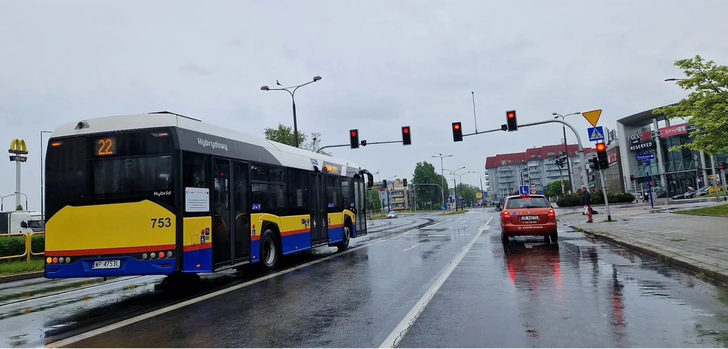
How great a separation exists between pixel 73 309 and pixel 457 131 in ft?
71.9

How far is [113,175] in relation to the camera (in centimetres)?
778

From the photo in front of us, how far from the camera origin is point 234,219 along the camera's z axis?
913 cm

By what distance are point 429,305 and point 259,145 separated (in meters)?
6.07

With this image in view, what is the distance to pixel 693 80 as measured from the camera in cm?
1994

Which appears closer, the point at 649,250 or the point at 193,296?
the point at 193,296

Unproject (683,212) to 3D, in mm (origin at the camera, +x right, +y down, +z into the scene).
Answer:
(16110, 1906, 23125)

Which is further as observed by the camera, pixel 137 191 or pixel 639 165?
pixel 639 165

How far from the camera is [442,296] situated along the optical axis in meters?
6.72

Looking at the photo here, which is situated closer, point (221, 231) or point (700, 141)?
point (221, 231)

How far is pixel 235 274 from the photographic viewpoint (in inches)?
420

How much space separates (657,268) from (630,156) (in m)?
66.8

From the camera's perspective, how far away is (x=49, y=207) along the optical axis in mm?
7930

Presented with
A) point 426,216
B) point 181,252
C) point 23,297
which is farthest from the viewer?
point 426,216

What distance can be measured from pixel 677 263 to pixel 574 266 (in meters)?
1.85

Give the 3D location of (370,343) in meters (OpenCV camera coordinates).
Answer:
(0.06, 1.68, 4.56)

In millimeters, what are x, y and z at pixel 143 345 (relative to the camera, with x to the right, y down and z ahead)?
(-2353, 1817, 4887)

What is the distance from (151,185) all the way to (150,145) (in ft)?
2.22

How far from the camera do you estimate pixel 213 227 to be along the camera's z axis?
27.6 feet

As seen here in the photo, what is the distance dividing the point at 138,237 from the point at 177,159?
1.43m

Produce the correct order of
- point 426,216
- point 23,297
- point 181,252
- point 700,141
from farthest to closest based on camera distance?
point 426,216, point 700,141, point 23,297, point 181,252

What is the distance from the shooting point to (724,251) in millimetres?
9406

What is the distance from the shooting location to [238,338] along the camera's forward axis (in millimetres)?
4988
